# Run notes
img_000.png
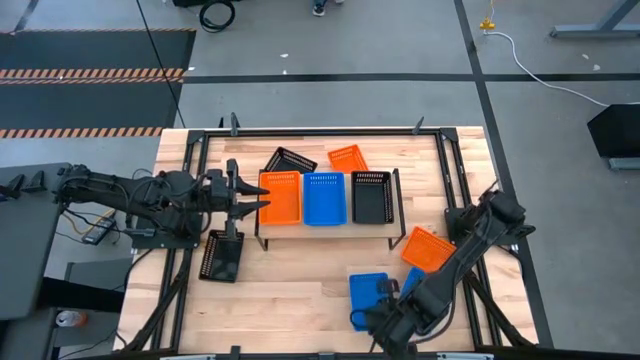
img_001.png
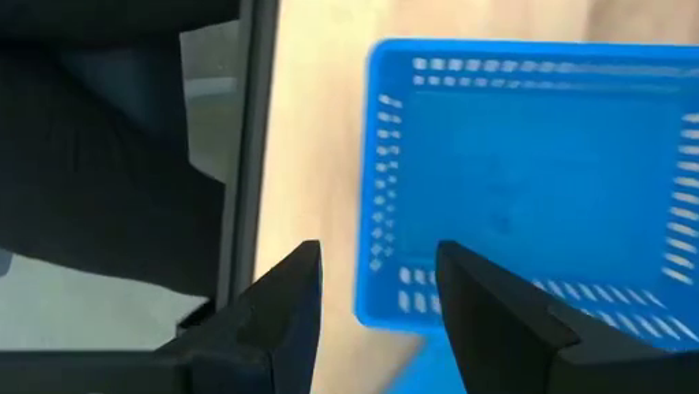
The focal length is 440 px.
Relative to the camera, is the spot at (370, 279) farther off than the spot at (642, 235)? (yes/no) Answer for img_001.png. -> No.
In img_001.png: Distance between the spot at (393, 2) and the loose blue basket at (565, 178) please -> Around 118 mm.
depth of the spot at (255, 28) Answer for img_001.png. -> Around 218 mm.
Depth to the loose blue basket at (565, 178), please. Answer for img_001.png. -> Around 211 mm.
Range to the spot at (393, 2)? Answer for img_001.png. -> Around 210 mm.
